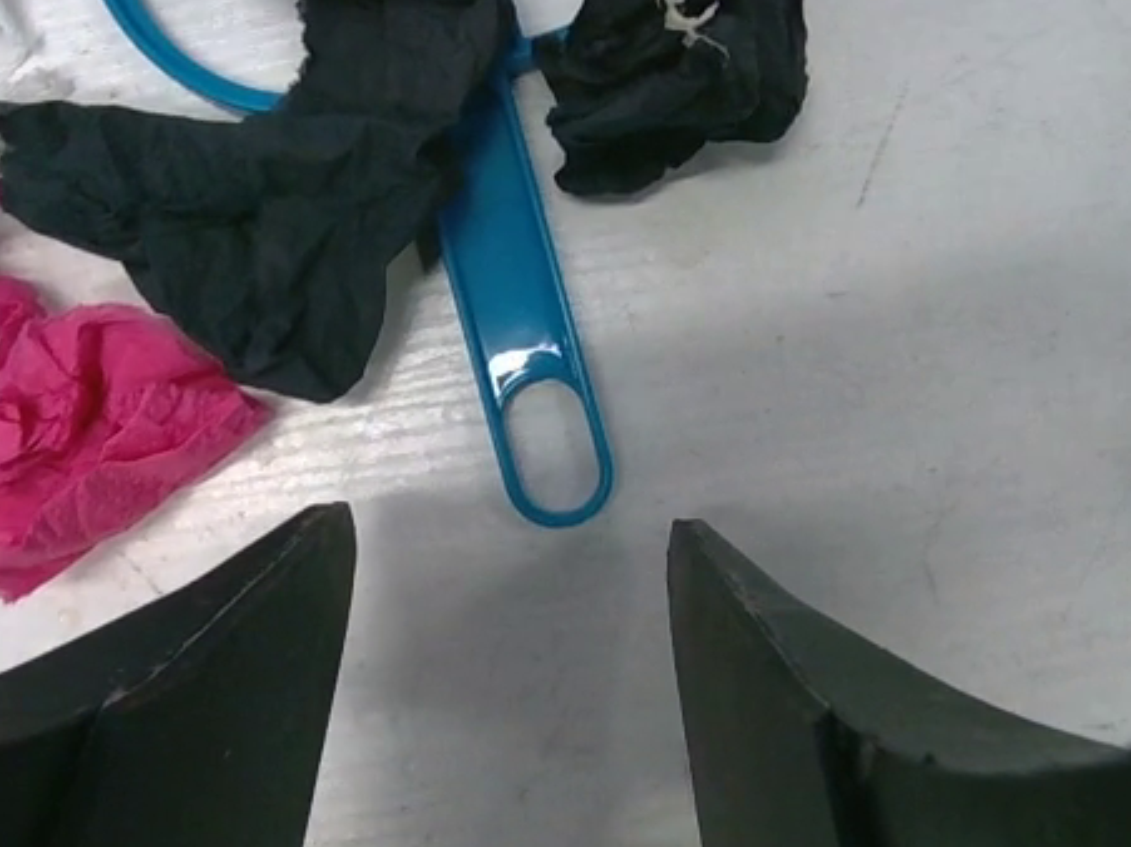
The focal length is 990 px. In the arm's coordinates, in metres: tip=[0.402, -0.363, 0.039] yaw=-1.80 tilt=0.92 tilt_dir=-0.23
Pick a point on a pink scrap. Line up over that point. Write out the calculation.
Pink scrap: at (96, 412)
Where the gripper would land: (510, 526)
Gap right in the picture ≈ -0.067 m
Gap up in the picture ≈ 0.018 m
Picture right, in the arm's axes = (cos(yaw), sin(yaw)) = (cos(-1.80), sin(-1.80)) = (-0.227, -0.974)
Picture up, in the arm's axes = (-sin(yaw), cos(yaw)) = (0.974, -0.227)
Move = gap right * picture right + gap up * picture up = -0.067 * (-0.227, -0.974) + 0.018 * (0.974, -0.227) = (0.033, 0.061) m
Target = tip + move = (0.402, -0.363) + (0.033, 0.061) = (0.435, -0.302) m
Distance to move = sqrt(0.033^2 + 0.061^2) = 0.069 m
Lined up already (within 0.02 m)? 0.069 >= 0.02, so no
